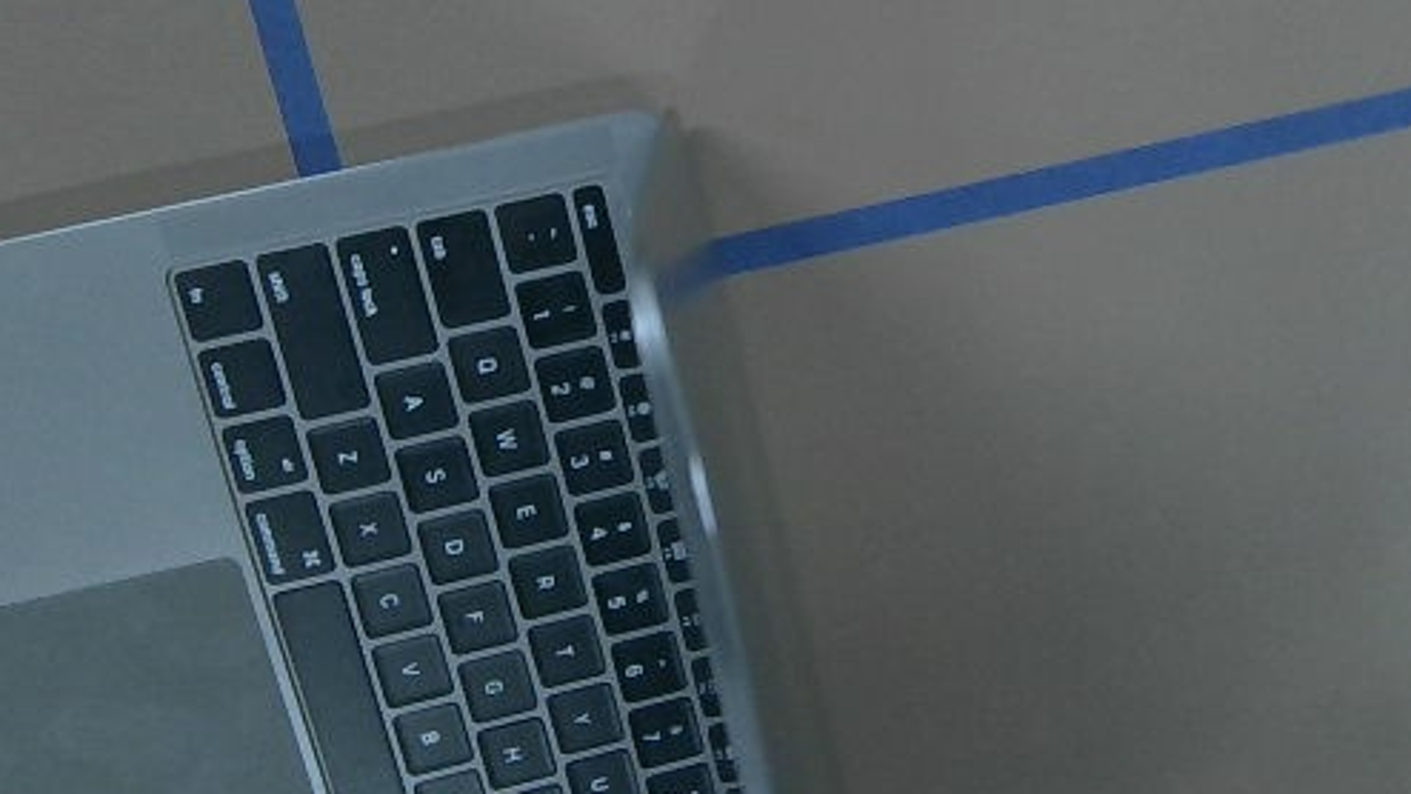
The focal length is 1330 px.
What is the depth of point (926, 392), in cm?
33.9
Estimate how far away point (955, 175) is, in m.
0.330
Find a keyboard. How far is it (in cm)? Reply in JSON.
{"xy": [424, 392], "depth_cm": 30.6}
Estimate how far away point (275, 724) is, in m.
0.314
